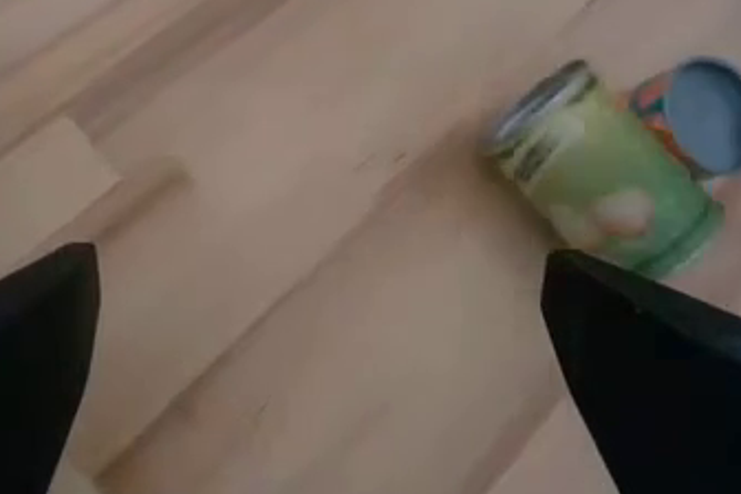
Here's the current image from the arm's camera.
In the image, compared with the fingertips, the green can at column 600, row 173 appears higher.
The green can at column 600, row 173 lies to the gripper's right.
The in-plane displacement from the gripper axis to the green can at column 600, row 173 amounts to 14.3 centimeters to the right and 6.3 centimeters down.
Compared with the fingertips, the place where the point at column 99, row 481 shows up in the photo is lower.
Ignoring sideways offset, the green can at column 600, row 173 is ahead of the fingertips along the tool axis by 21.6 centimeters.
